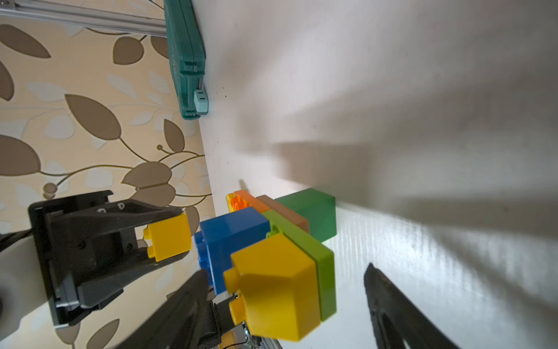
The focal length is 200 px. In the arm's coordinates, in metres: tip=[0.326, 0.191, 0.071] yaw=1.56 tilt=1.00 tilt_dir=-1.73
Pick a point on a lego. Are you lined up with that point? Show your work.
Lego: pixel (272, 277)
Going straight down, the gripper lands at: (370, 235)
Error right in the picture ≈ 0.010 m, ignoring height (the point only appears left of the landing spot because of the viewpoint)
Error up in the picture ≈ 0.018 m, ignoring height (the point only appears below the landing spot because of the viewpoint)
Picture right, in the arm's axes = (cos(yaw), sin(yaw)) = (cos(1.56), sin(1.56)) = (0.011, 1.000)
Picture up, in the arm's axes = (-sin(yaw), cos(yaw)) = (-1.000, 0.011)
Move = error right × picture right + error up × picture up = 0.010 × (0.011, 1.000) + 0.018 × (-1.000, 0.011) = (-0.018, 0.010) m
New position = tip + move = (0.326, 0.191) + (-0.018, 0.010) = (0.308, 0.201) m
Distance to move = √((-0.018)² + 0.010²) = 0.021 m
Lined up (within 0.02 m)? 0.021 ≥ 0.02, so no
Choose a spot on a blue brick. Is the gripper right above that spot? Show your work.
Blue brick: pixel (237, 229)
Going straight down, the gripper lands at: (370, 235)
Error right in the picture ≈ -0.033 m
Error up in the picture ≈ 0.014 m
Picture right, in the arm's axes = (cos(yaw), sin(yaw)) = (cos(1.56), sin(1.56)) = (0.011, 1.000)
Picture up, in the arm's axes = (-sin(yaw), cos(yaw)) = (-1.000, 0.011)
Move = error right × picture right + error up × picture up = -0.033 × (0.011, 1.000) + 0.014 × (-1.000, 0.011) = (-0.014, -0.033) m
New position = tip + move = (0.326, 0.191) + (-0.014, -0.033) = (0.312, 0.158) m
Distance to move = √((-0.014)² + (-0.033)²) = 0.036 m
Lined up (within 0.02 m)? 0.036 ≥ 0.02, so no
